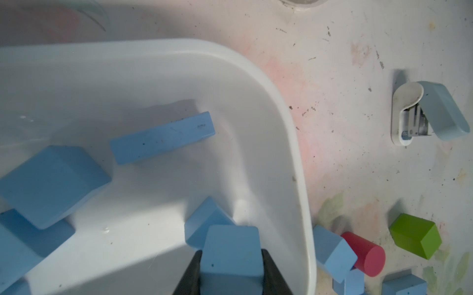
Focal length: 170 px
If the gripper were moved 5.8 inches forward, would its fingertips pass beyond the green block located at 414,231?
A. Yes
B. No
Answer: A
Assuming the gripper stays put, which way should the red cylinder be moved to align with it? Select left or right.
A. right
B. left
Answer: B
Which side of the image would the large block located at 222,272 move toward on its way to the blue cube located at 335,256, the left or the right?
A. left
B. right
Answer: B
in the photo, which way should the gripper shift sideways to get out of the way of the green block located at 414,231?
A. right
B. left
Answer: B
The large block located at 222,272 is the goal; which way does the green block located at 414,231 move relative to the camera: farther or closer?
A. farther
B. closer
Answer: B
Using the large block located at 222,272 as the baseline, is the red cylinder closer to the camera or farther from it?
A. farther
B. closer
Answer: A
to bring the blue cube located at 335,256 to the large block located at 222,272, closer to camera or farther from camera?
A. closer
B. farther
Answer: A
